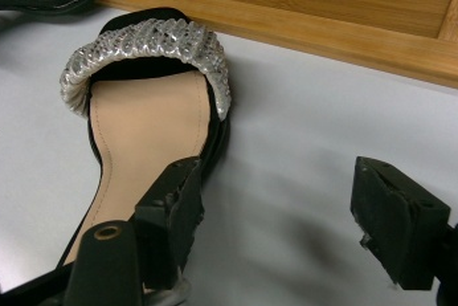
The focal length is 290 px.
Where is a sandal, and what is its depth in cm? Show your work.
Position in the image: (144, 78)
Endpoints: (91, 136), (227, 138)
Span in pixels = sqrt((227 - 91)**2 + (138 - 136)**2) = 136 px
Actual span ~ 7.9 cm
Distance from the camera = focal length * actual span / span in pixels = 290 * 7.9 / 136 = 16.8 cm
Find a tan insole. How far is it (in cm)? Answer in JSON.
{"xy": [150, 113], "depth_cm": 16.1}
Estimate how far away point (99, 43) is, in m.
0.142
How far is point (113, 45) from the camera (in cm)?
13.6
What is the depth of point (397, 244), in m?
0.074
